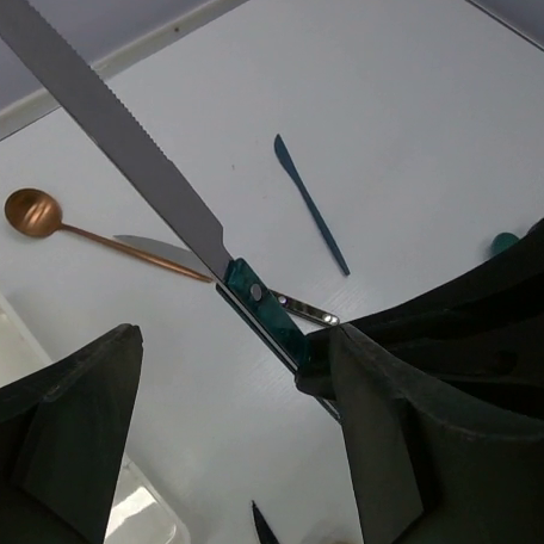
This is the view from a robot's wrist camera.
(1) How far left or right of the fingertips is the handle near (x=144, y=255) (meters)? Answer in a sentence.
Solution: The sideways correction needed to align the end effector with the handle near (x=144, y=255) is 0.098m left.
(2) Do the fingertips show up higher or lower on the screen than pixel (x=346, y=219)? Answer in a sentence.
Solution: The fingertips are lower in the camera image.
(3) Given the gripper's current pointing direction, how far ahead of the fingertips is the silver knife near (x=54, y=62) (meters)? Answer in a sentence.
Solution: The fingertips would draw even with the silver knife near (x=54, y=62) after a forward move of 0.018m.
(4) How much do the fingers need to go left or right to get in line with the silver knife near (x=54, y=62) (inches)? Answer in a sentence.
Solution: With respect to the gripper tips, the lateral displacement of the silver knife near (x=54, y=62) is 1.5in left.
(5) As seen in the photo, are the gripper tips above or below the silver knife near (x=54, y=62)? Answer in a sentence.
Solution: In the photo, the gripper tips are below the silver knife near (x=54, y=62).
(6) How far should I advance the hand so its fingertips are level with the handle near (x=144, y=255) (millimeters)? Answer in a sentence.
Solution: To be level with the handle near (x=144, y=255), the gripper must still advance 221mm.
